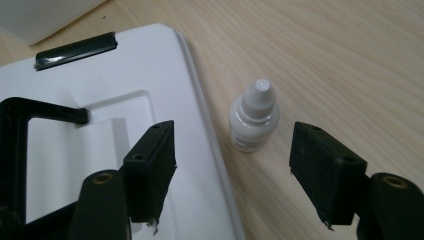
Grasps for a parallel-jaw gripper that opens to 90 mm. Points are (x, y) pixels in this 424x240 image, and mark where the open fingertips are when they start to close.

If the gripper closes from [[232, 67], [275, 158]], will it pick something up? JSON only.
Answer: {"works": true}

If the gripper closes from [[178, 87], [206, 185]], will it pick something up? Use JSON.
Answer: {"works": false, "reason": "misses"}

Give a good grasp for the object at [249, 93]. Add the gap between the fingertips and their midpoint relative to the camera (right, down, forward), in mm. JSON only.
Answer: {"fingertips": [[222, 100], [287, 125]], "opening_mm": 40, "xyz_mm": [25, -5, 126]}

